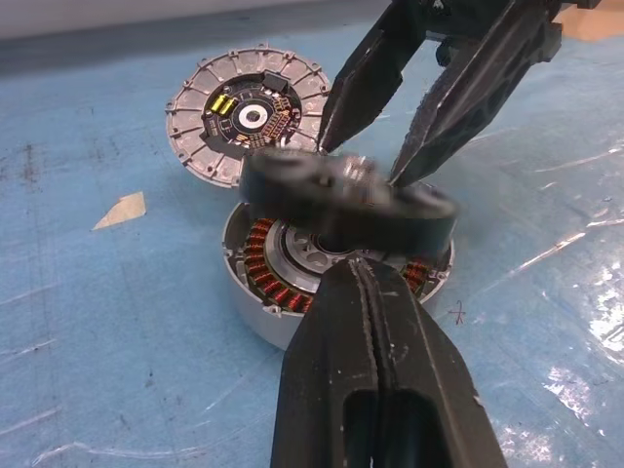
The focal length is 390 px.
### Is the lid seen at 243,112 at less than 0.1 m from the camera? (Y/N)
N.

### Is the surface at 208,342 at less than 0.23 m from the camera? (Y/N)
Y.

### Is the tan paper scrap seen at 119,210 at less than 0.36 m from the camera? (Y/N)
Y.

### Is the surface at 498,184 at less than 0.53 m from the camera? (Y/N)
Y.

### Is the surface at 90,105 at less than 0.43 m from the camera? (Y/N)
Y.

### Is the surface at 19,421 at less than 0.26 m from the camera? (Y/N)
Y.

